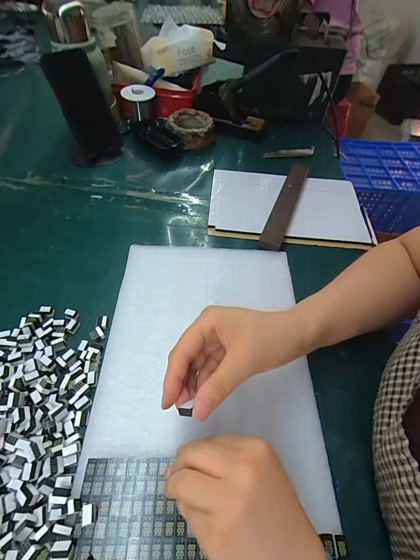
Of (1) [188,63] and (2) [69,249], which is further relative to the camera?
(1) [188,63]

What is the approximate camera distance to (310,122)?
599mm

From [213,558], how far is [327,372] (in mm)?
202

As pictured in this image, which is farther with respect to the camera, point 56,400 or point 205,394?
point 56,400

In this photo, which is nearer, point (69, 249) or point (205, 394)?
point (205, 394)

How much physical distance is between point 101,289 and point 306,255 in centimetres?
28.7

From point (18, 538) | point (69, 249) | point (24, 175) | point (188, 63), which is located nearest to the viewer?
point (18, 538)

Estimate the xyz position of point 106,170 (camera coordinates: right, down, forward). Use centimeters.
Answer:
(-17.8, -18.7, 47.5)

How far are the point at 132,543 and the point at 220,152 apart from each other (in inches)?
21.92

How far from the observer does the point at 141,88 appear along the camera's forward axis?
20.28 inches

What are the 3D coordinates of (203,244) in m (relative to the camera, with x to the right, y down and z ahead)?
(-0.009, -0.050, 0.395)

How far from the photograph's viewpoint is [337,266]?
41.0 centimetres

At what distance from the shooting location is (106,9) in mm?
499

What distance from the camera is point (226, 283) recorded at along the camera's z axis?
34.6 cm

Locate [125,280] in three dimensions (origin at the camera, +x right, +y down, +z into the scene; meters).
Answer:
(-0.102, 0.001, 0.333)

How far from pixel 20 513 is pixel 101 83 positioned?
562mm

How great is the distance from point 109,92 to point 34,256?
0.332 metres

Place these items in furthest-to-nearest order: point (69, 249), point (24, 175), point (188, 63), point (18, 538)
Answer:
point (188, 63) → point (24, 175) → point (69, 249) → point (18, 538)

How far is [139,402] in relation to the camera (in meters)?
0.259

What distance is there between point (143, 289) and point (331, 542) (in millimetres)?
278

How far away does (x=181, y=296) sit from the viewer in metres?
0.330

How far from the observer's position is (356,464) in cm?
24.8

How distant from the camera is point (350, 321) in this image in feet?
0.856
